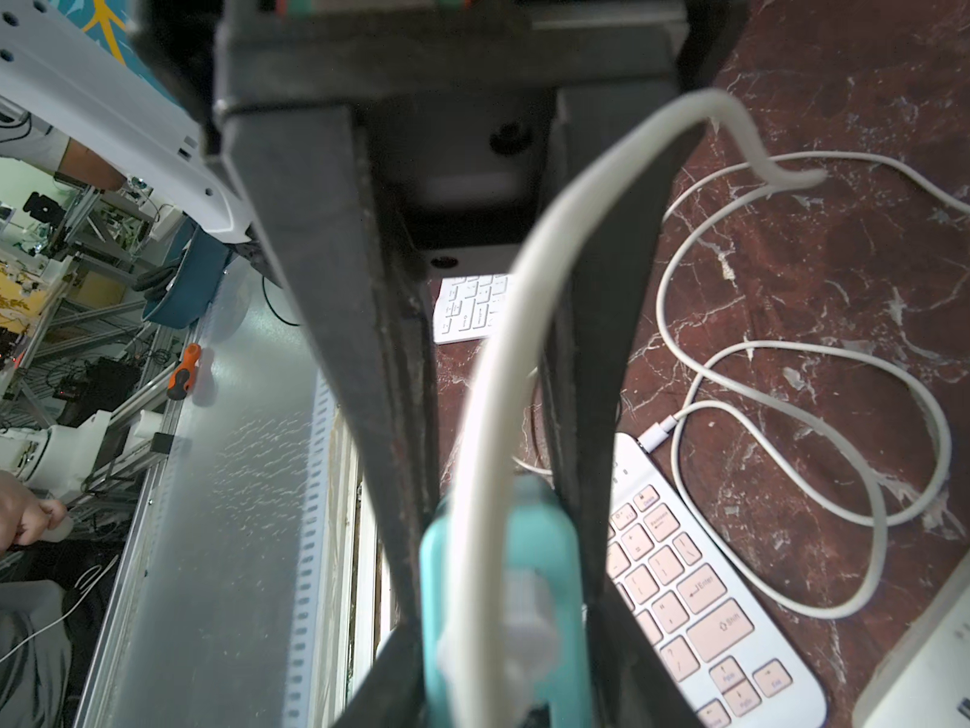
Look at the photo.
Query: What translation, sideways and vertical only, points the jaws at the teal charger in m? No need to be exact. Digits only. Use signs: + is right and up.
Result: (0.00, 0.03)
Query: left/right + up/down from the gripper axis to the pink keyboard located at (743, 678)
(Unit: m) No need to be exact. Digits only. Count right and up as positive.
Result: (0.11, -0.12)
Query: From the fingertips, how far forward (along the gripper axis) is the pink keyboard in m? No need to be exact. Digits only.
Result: 0.05
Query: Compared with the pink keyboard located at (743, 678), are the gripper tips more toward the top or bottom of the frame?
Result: top
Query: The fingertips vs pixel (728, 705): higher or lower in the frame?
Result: higher
